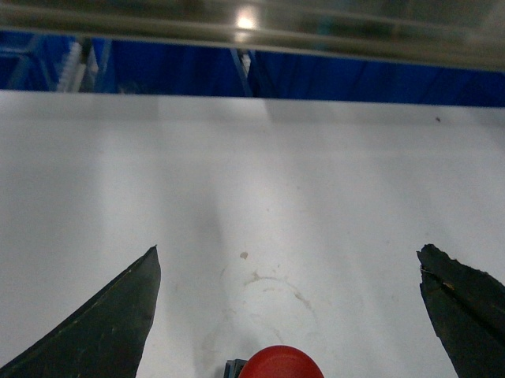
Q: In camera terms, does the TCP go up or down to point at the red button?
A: Down
